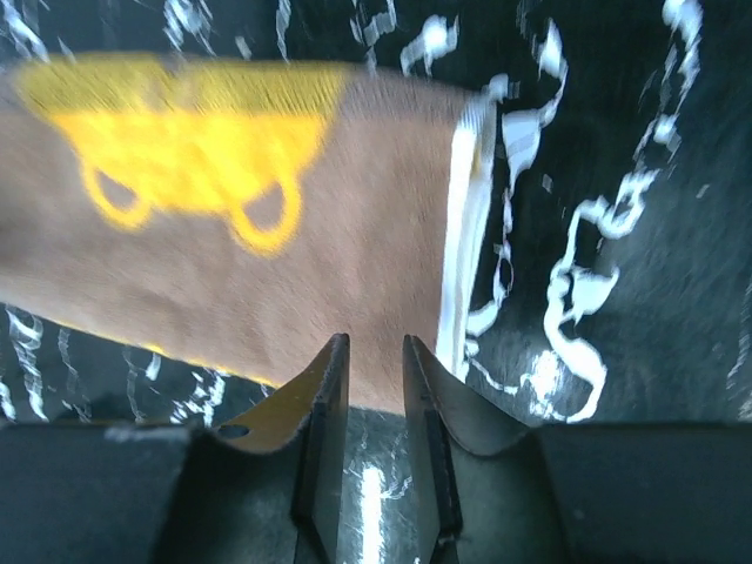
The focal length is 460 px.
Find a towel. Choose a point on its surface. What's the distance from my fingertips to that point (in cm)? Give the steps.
Where the fingertips would meet: at (375, 347), depth ≈ 14.9 cm
Towel: at (220, 214), depth ≈ 19.6 cm
Ahead = object depth - fingertip depth = 19.6 - 14.9 = 4.7 cm
Right of the fingertips ≈ -6.7 cm
Down from the fingertips ≈ -5.0 cm
Distance = sqrt(ahead^2 + right^2 + down^2) = sqrt(4.7^2 + (-6.7)^2 + (-5.0)^2) = 9.6 cm
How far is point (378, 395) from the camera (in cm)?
17.4
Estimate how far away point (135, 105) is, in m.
0.187
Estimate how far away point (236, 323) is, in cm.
19.8
